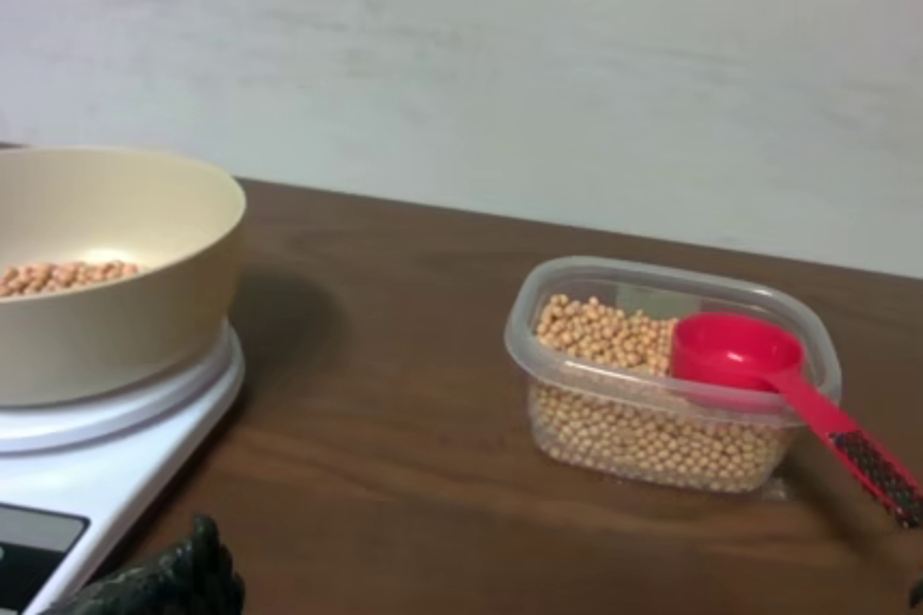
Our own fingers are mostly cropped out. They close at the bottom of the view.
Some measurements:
Q: Quick check: the bowl @ (9,207) or the scoop @ (747,349), which is closer to the claw? Tell me briefly.
A: It's the scoop.
Q: how far sideways is the scale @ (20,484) from the tool tip
Answer in m. Tell me briefly.
A: Approximately 0.219 meters to the left.
